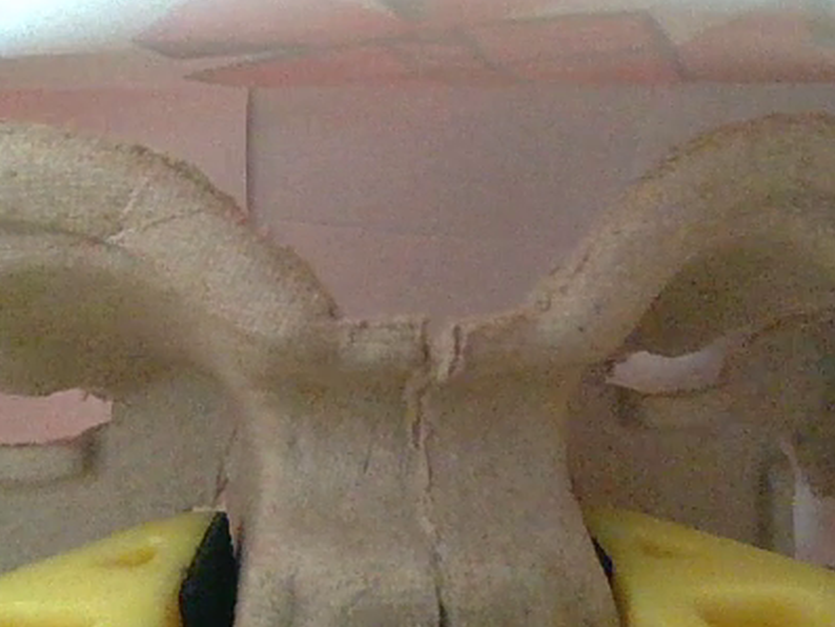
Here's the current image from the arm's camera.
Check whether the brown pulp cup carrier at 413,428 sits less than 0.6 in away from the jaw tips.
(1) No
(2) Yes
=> (1)
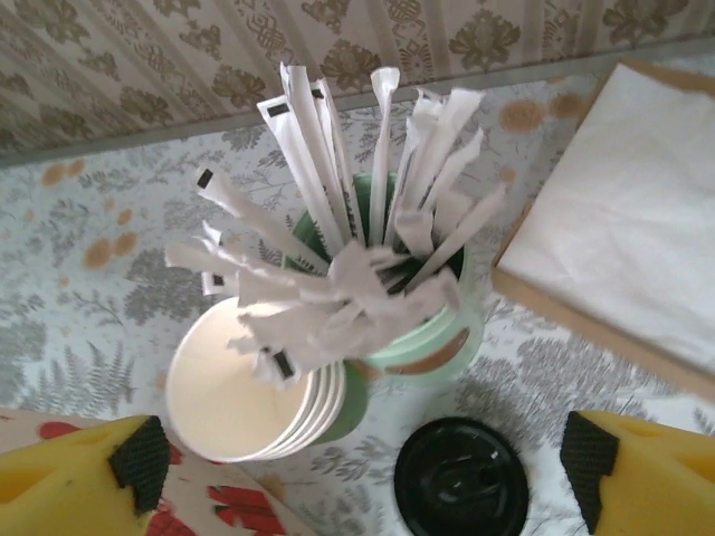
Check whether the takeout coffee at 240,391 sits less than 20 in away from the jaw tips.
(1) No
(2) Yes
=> (2)
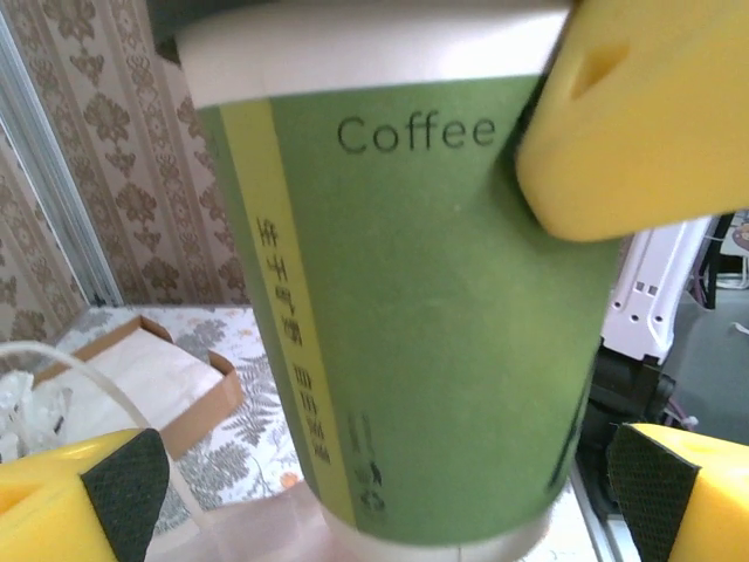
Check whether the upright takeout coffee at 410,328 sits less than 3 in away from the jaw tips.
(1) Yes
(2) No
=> (1)
